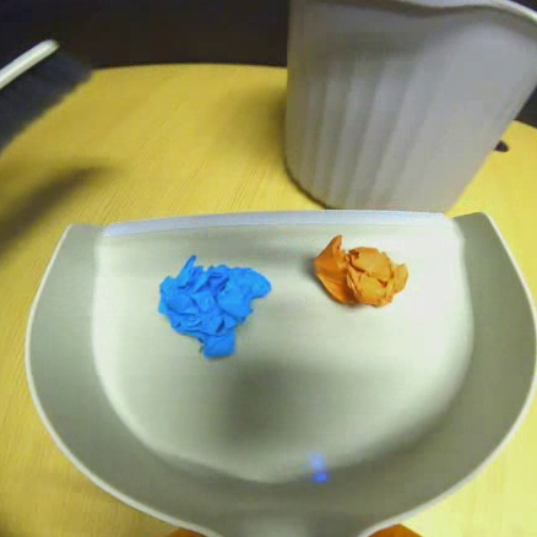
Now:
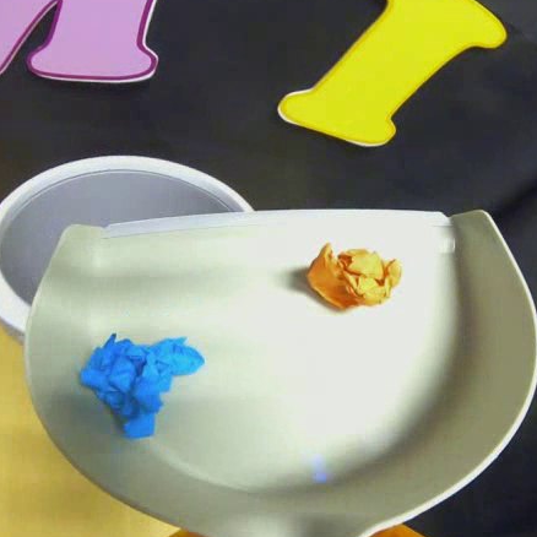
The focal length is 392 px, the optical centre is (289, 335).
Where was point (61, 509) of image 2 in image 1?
hidden
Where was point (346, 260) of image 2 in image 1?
moved
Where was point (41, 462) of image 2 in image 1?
hidden
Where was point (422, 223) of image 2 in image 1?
moved
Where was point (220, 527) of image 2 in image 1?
moved
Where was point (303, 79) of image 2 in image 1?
out of view
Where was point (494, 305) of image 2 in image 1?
moved
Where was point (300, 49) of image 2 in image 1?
out of view
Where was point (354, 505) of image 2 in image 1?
moved
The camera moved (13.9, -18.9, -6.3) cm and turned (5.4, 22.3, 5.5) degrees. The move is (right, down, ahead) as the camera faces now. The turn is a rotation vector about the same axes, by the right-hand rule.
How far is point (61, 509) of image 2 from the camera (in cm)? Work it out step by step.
In image 1: hidden, so can't triangulate
Depth by eye ≈ 33.2 cm
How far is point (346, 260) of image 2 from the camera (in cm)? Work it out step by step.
In image 1: it moved, so can't triangulate
Depth by eye ≈ 17.0 cm
